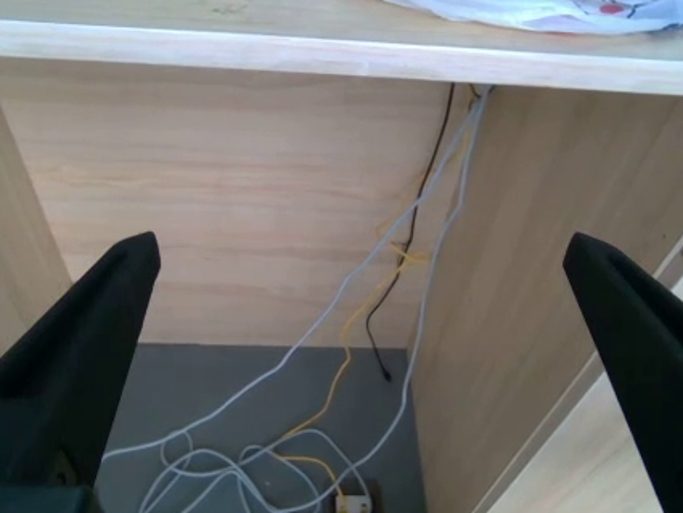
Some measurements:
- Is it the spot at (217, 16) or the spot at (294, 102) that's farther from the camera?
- the spot at (294, 102)
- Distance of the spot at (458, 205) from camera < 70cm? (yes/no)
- no
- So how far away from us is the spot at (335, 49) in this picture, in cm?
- 25.9cm
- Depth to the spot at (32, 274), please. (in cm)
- 87.9cm
